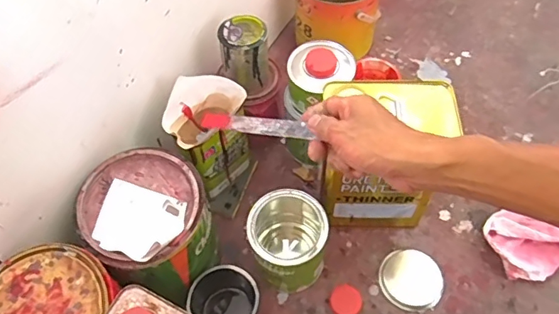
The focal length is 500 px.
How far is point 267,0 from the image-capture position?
36.51 inches

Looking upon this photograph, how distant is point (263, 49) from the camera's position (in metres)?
0.750

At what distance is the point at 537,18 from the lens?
3.388 feet

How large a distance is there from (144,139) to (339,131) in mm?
389

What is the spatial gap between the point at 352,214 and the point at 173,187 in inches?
10.99

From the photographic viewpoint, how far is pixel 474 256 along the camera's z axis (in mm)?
789

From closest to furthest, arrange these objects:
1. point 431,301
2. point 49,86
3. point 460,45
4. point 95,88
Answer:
point 49,86 → point 95,88 → point 431,301 → point 460,45

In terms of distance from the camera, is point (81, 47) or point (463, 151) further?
point (81, 47)

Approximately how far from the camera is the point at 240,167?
859mm

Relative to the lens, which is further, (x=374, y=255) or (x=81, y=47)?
(x=374, y=255)

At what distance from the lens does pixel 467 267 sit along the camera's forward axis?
2.560ft

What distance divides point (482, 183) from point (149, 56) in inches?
17.98

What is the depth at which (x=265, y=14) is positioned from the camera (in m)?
0.921

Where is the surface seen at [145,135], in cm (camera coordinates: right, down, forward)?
(-20.5, -3.4, 75.4)

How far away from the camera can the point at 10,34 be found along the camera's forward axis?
46.6cm

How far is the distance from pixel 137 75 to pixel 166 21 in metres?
0.086

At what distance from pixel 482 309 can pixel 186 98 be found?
53.5 cm

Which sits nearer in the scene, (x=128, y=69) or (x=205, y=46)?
(x=128, y=69)

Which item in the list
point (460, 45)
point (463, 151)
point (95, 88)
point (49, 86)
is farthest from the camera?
point (460, 45)

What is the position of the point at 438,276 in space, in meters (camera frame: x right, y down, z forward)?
(0.241, 0.180, 0.774)

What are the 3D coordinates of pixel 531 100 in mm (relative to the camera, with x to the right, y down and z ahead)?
(470, -107, 936)

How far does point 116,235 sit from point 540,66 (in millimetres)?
834

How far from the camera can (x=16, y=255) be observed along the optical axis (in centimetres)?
59.0
